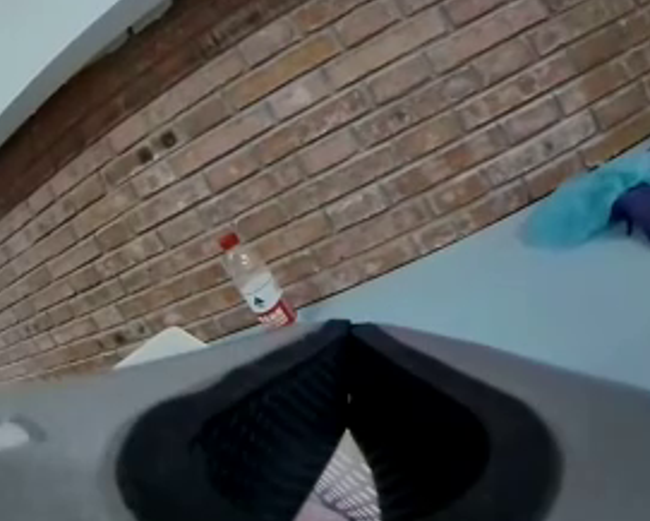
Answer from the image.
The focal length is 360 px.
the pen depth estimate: no pen visible
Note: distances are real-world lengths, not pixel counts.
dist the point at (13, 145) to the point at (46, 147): 137 millimeters
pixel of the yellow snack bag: no yellow snack bag visible
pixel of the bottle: (262, 284)
